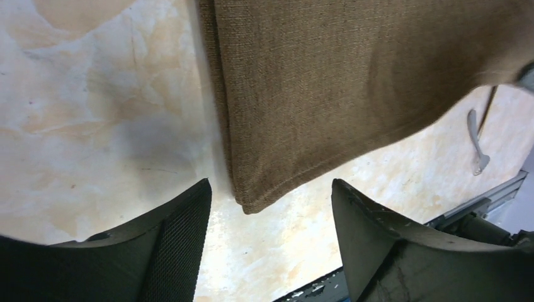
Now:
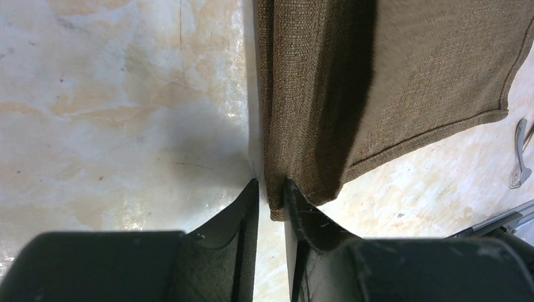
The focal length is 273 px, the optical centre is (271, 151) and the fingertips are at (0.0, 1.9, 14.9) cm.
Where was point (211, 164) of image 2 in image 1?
[175, 168]
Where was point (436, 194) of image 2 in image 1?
[401, 185]
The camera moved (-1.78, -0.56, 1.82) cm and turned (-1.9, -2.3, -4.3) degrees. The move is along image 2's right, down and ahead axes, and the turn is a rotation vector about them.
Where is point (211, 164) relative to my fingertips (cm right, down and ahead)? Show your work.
In image 1: (175, 168)
Lens distortion: small
Corrected for the turn = (175, 168) rotated by (1.9, 2.3, 4.3) degrees = (187, 152)
Disparity in x = 187 - 211 = -24 px
Pixels from centre = 187 - 271 = -84 px
Depth = (focal length * move right - pixels from centre * move ahead) / disparity = (273 * (-1.78) - (-84) * 1.82) / (-24) = (-485.94 - (-152.88)) / (-24) = -333.06 / (-24) = 13.9 cm
Right of the camera = (x - centre x) * depth / focal length = (211 - 271) * 13.9 / 273 = -3.1 cm
Down from the camera = (y - centre y) * depth / focal length = (164 - 151) * 13.9 / 273 = 0.7 cm
From the fingertips = (right, down, depth) - fingertips = (-3.1, 0.7, 13.9) - (0.0, 1.9, 14.9) = (-3.1, -1.2, -1.0) cm
Between the fingers? maybe
